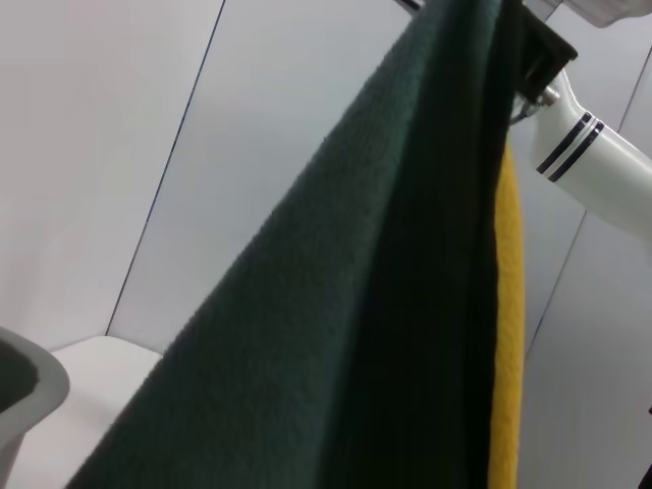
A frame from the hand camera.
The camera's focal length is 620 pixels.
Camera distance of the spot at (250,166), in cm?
Approximately 84.6 cm
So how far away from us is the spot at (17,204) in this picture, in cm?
Approximately 57.5 cm
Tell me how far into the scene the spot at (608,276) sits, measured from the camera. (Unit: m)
Approximately 1.343 m
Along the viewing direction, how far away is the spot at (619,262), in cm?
Approximately 134.0 cm
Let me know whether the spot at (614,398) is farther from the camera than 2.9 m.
No
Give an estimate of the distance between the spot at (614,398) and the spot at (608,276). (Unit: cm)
Approximately 26.8 cm
